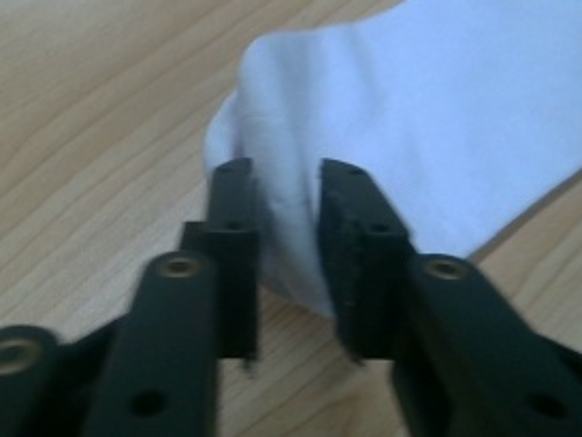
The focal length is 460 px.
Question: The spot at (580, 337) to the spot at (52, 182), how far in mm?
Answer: Around 164 millimeters.

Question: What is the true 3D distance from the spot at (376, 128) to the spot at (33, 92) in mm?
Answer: Around 116 millimeters.

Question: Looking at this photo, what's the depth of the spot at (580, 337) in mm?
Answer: Around 137 millimeters.

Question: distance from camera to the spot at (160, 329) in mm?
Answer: Around 62 millimeters.

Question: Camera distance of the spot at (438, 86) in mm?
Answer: Around 154 millimeters.

